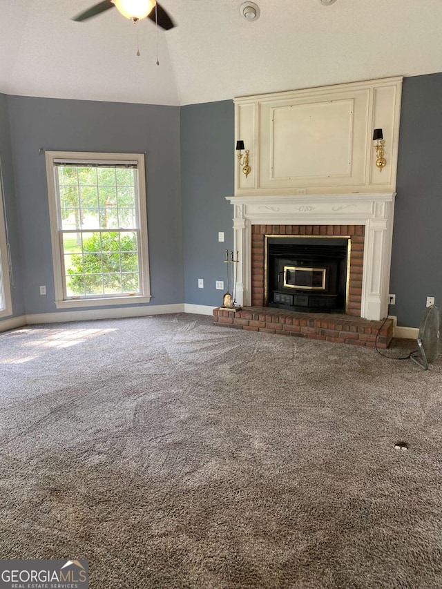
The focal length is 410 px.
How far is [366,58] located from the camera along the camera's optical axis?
410 cm

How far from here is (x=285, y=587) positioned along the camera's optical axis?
152 cm

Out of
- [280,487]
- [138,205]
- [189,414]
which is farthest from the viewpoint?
[138,205]

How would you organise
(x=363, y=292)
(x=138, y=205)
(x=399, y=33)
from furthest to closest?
(x=138, y=205) > (x=363, y=292) > (x=399, y=33)

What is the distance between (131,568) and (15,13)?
4.79 m

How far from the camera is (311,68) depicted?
4.37 metres

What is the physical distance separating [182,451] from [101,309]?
3.49 metres

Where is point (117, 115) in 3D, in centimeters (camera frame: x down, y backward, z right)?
(-226, -517, -131)

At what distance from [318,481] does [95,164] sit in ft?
14.9

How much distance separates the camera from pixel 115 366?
148 inches

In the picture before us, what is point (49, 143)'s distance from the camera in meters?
5.02

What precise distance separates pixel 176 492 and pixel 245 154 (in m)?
4.08

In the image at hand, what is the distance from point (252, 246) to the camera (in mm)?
5199

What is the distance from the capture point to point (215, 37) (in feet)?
14.0

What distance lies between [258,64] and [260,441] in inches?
156

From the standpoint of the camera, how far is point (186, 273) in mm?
5734

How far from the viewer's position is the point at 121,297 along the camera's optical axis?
18.2 ft

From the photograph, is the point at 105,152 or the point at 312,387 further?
the point at 105,152

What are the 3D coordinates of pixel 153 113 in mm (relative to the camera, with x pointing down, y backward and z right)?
(-2340, -5285, -871)

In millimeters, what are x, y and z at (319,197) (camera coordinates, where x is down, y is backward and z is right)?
(-1088, -4566, 1100)

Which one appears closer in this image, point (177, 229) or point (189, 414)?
point (189, 414)

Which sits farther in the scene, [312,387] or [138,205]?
[138,205]

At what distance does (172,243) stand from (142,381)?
2635 mm
